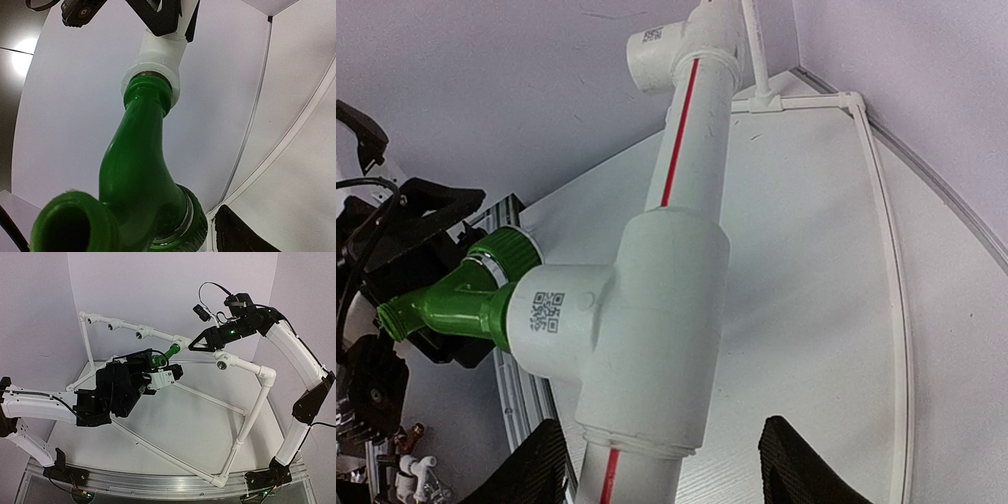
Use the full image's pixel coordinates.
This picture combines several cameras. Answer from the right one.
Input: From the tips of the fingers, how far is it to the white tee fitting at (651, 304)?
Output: 39 mm, roughly.
